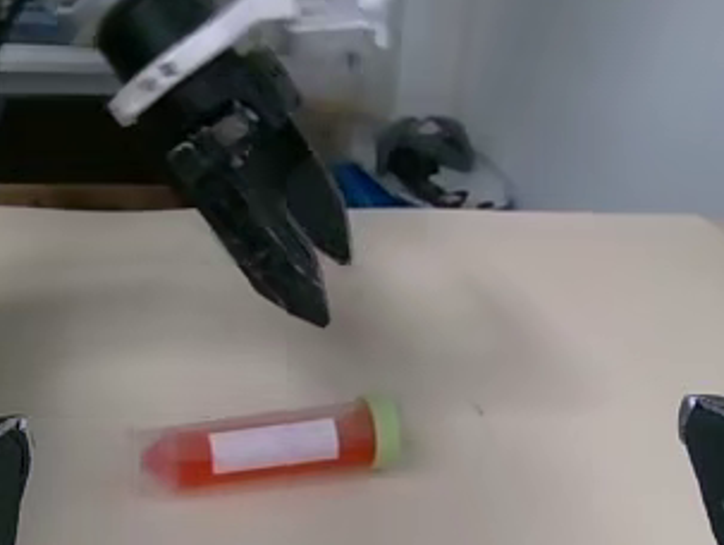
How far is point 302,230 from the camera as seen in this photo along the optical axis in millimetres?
419

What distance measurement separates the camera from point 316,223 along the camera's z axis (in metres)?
0.43

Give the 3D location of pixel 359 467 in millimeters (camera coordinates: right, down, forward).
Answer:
(-1, 88, 422)

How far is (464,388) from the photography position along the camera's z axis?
0.50 meters

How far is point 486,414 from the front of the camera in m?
0.47

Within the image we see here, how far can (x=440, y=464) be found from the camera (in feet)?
1.42

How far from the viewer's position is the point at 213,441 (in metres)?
0.39

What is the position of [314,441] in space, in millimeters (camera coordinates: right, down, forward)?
(-21, 73, 404)

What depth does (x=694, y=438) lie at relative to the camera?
0.342 feet

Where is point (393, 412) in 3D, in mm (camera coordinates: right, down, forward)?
(13, 63, 426)

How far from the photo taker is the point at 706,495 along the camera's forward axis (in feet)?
0.33

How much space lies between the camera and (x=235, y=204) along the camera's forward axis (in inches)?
15.07
